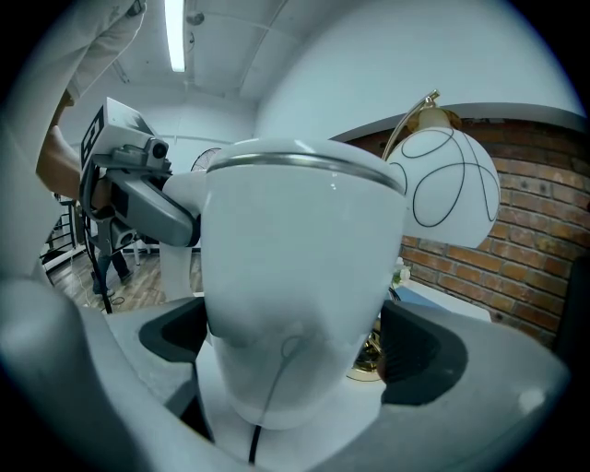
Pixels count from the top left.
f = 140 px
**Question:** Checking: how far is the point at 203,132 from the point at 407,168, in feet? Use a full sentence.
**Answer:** The 3D distance between the point at 203,132 and the point at 407,168 comes to 10 feet.

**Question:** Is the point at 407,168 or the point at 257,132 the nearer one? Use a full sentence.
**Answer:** Looking at the point at 407,168 and the point at 257,132, what sits nearer the lens is the point at 407,168.

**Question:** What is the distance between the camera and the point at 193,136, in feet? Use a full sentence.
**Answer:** Relative to the camera, the point at 193,136 sits at a depth of 6 feet.

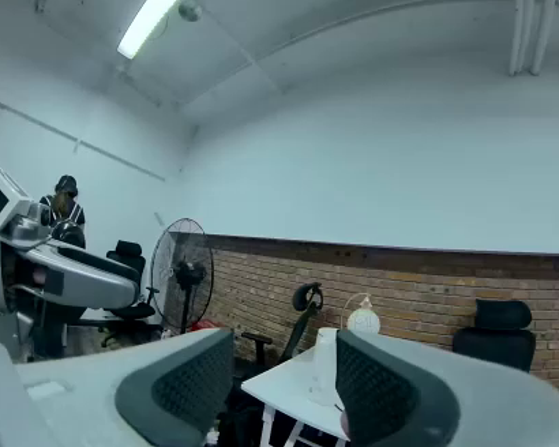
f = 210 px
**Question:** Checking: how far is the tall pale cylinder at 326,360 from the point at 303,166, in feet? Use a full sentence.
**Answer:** The 3D distance between the tall pale cylinder at 326,360 and the point at 303,166 comes to 5 feet.

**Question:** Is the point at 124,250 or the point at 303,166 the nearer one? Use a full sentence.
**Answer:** Looking at the point at 124,250 and the point at 303,166, what sits nearer the lens is the point at 303,166.

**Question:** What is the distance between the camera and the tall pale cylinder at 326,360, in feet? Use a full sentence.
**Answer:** Relative to the camera, the tall pale cylinder at 326,360 sits at a depth of 2 feet.

